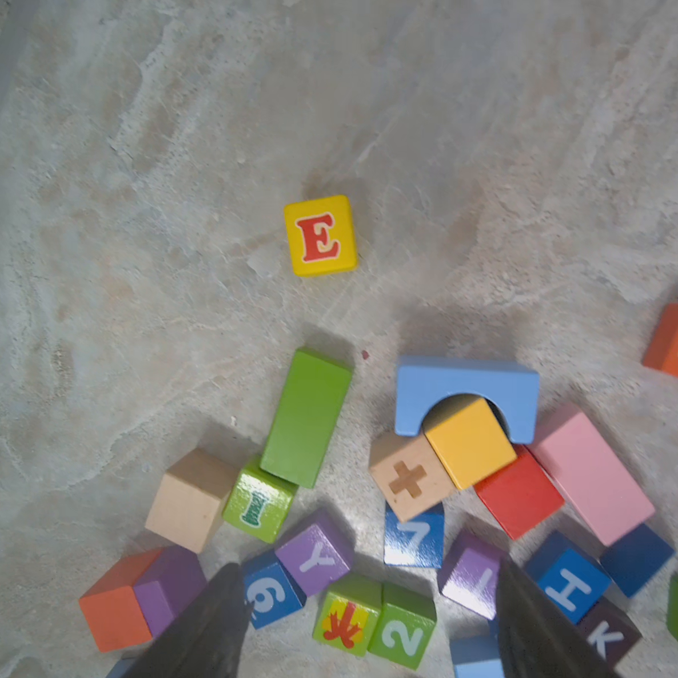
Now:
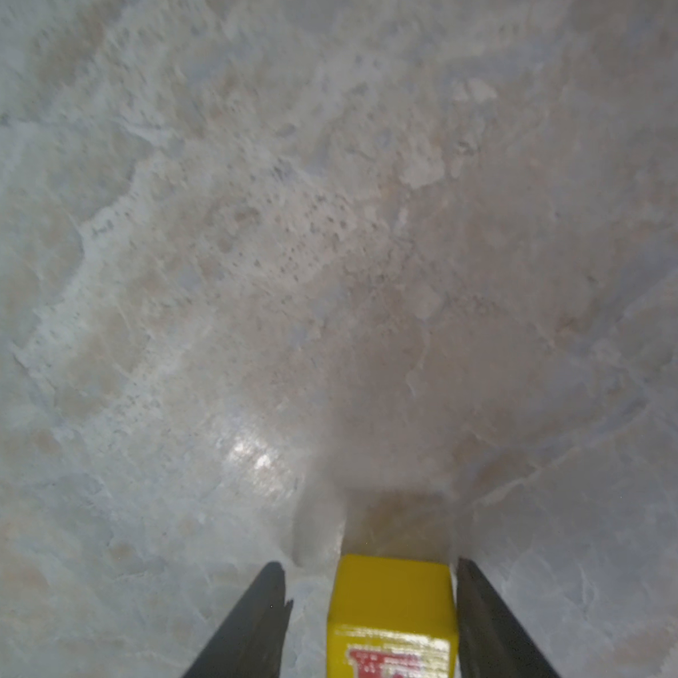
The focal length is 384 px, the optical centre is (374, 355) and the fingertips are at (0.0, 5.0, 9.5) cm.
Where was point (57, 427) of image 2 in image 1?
[134, 182]
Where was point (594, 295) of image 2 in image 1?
[380, 36]
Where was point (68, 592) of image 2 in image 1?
[146, 294]
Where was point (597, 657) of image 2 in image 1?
[442, 242]
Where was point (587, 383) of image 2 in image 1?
[389, 80]
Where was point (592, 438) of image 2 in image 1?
[400, 109]
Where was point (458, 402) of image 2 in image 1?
[333, 107]
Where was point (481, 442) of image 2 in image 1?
[349, 126]
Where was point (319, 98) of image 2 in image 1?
out of view
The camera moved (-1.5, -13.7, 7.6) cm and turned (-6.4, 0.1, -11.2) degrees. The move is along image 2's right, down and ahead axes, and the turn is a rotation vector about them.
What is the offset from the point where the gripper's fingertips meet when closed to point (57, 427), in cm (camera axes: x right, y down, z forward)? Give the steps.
Same point in image 1: (134, 182)
Lens distortion: small
Without the rotation = (134, 182) rotated by (6.4, -0.1, 11.2) degrees = (162, 80)
Shift in y = 80 - 427 = -347 px
Pixels from centre = 80 - 355 = -275 px
Depth = (focal length * move down - pixels from centre * move ahead) / shift = (384 * (-13.7) - (-275) * 7.6) / (-347) = (-5260.8 - (-2090)) / (-347) = -3170.8 / (-347) = 9.1 cm
Right of the camera = (x - centre x) * depth / focal length = (57 - 374) * 9.1 / 384 = -7.5 cm
Down from the camera = (y - centre y) * depth / focal length = (427 - 355) * 9.1 / 384 = 1.7 cm
Offset = (right, down, depth) - fingertips = (-7.5, 1.7, 9.1) - (0.0, 5.0, 9.5) = (-7.5, -3.3, -0.4) cm
Is that point where the fingertips would close? no
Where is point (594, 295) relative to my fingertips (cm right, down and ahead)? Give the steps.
Same point in image 1: (380, 36)
Lens distortion: small, but non-square pixels can throw off triangulation
Estimated depth: about 8.0 cm
Right of the camera = (x - centre x) * depth / focal length = (594 - 374) * 8.0 / 384 = 4.6 cm
Down from the camera = (y - centre y) * depth / focal length = (295 - 355) * 8.0 / 384 = -1.2 cm
Offset = (right, down, depth) - fingertips = (4.6, -1.2, 8.0) - (0.0, 5.0, 9.5) = (4.6, -6.2, -1.5) cm
Is that point where the fingertips would close? no
